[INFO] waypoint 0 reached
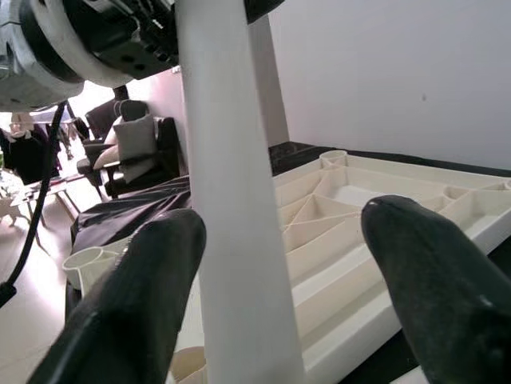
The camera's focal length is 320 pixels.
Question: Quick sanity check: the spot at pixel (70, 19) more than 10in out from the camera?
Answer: no

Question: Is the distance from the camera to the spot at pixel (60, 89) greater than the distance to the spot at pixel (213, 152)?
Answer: yes

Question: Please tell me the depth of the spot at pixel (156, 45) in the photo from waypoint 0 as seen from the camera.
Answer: roughly 6.5in

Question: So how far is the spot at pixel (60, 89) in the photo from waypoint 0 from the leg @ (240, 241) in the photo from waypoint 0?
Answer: roughly 6.3in

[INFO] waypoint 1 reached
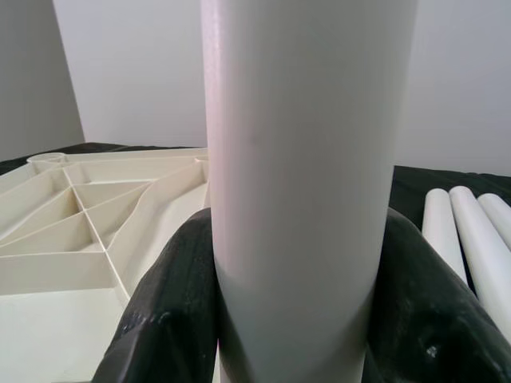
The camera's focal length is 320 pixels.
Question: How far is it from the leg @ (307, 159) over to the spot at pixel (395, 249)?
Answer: roughly 1.1in

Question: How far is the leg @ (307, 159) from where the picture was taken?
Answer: roughly 2.1in

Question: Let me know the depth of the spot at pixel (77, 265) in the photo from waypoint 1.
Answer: roughly 8.5in

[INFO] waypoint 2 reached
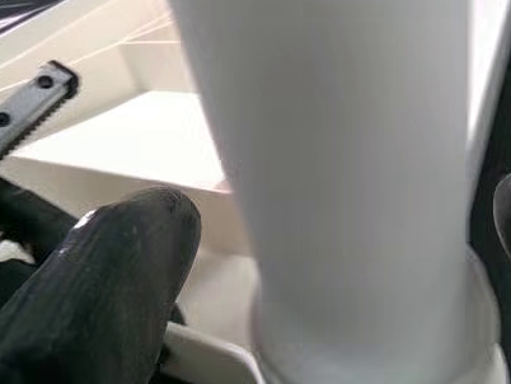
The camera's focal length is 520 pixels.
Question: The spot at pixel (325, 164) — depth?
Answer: roughly 2.6in

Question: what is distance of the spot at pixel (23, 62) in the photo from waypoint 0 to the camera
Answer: roughly 7.1in

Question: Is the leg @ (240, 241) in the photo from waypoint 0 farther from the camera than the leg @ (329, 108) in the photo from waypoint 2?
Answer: yes

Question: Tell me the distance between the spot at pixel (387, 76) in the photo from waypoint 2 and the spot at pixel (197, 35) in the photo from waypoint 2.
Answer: roughly 1.0in

